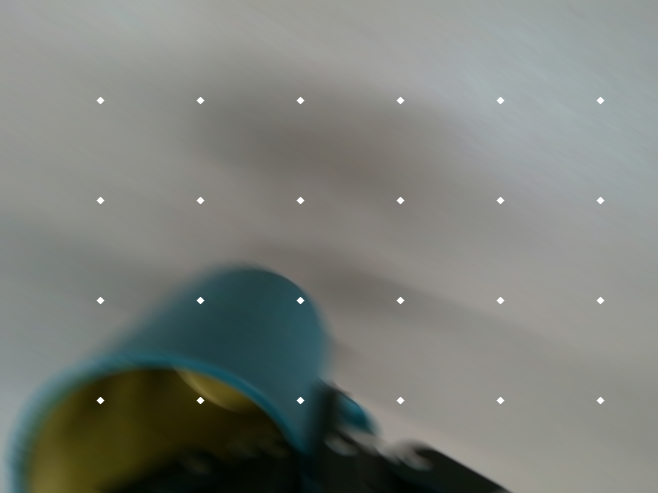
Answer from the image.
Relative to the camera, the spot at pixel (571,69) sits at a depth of 0.20 m.
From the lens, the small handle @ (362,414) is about 0.22 m away.
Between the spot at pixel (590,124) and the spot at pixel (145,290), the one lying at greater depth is the spot at pixel (145,290).
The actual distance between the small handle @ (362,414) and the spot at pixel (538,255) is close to 0.12 m.
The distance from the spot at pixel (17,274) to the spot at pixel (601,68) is 0.36 m.
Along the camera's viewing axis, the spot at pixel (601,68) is 0.20 m out.
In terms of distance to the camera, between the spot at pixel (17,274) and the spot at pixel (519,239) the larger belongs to the spot at pixel (17,274).
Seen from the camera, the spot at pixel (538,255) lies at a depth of 0.23 m.
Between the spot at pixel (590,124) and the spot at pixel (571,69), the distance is 0.03 m.
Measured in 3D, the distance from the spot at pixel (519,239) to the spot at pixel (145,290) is 0.22 m.
